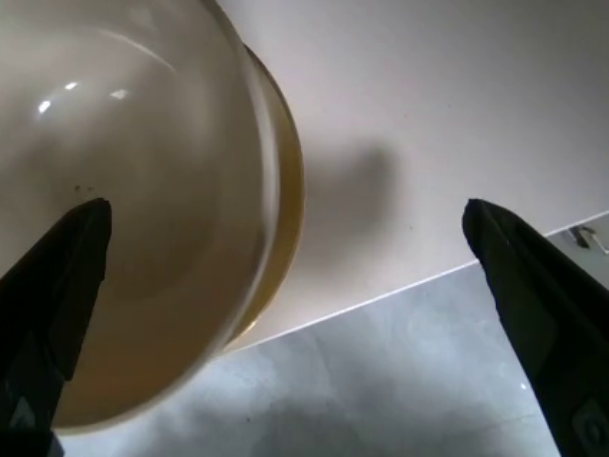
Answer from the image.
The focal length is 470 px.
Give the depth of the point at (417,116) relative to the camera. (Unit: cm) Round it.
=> About 20 centimeters.
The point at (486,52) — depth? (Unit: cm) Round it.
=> The point at (486,52) sits about 19 centimeters away.
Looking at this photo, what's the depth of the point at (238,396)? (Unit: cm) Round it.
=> 62 centimeters or so.
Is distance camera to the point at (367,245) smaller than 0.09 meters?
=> No
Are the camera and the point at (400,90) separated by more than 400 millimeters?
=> No
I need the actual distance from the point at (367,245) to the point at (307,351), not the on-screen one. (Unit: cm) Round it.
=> About 43 centimeters, straight-line.
